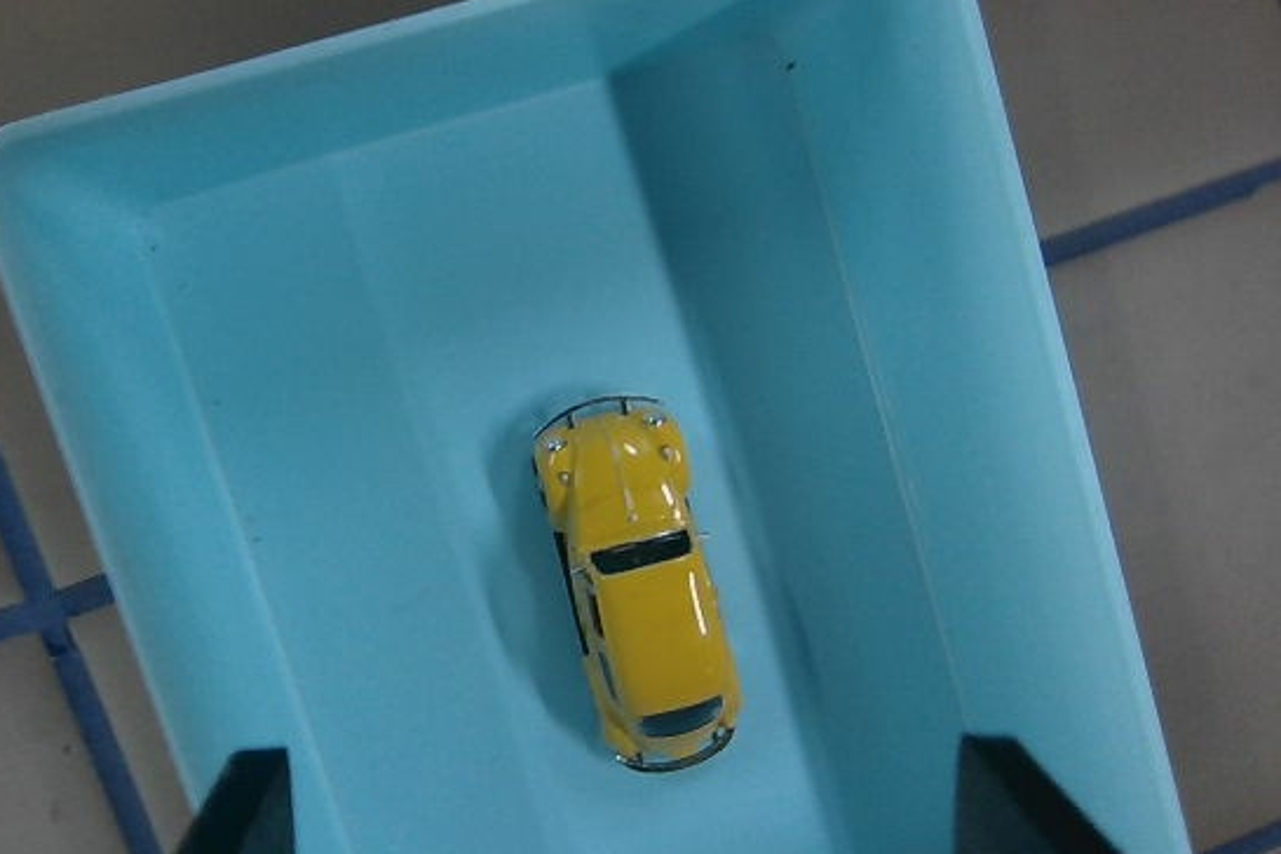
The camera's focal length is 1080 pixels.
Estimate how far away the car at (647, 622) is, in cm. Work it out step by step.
Real size ≈ 12.3 cm
Edge pixels: (597, 400), (681, 769)
Size in pixels = √((681 − 597)² + (769 − 400)²) = 378 px
Distance = focal length × real size ÷ size in pixels = 1080 × 12.3 ÷ 378 = 35.1 cm
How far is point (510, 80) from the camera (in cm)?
32.6
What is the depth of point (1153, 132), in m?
0.376
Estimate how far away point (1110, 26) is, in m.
0.371
